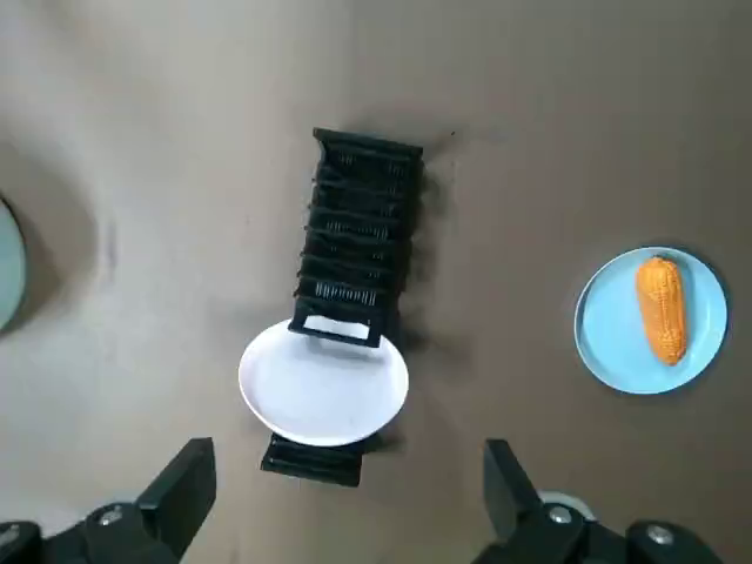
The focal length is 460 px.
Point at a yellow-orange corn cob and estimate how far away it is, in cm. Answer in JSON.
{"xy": [659, 279], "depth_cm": 52.7}
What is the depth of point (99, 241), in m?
0.572
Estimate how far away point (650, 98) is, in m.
0.532
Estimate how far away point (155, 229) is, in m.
0.568
